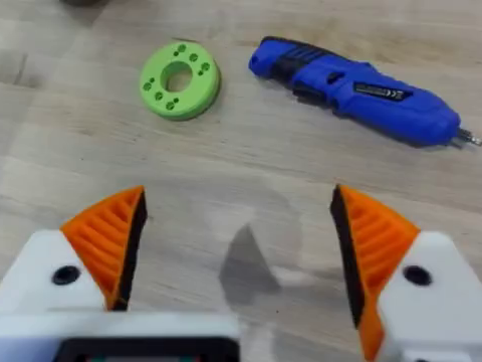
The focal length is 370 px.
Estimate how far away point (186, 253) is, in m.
0.38
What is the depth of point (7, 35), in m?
0.50
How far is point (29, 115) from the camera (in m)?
0.46
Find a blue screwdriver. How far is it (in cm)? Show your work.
Location: (335, 81)
Edges: (256, 51), (481, 140)
Span in the image = √((481 - 256)² + (140 - 51)²) = 242 px
True span ≈ 23.0 cm
Depth = focal length · true span / span in the image = 370 · 23.0 / 242 = 35.2 cm
